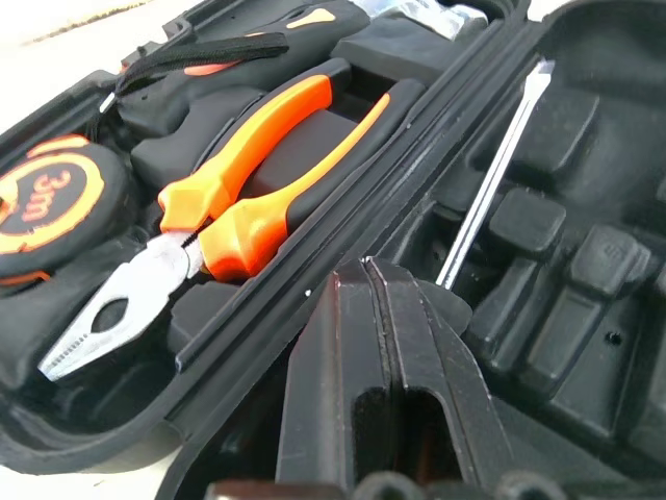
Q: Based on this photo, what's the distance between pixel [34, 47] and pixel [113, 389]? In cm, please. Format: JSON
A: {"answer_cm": 25.8}
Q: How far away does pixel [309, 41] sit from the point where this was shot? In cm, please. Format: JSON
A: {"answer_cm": 17.2}
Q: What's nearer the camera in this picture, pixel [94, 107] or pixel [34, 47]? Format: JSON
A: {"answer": "pixel [94, 107]"}
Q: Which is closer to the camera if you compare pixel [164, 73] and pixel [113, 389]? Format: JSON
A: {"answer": "pixel [113, 389]"}
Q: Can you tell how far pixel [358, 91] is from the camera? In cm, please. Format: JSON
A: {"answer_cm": 16.5}
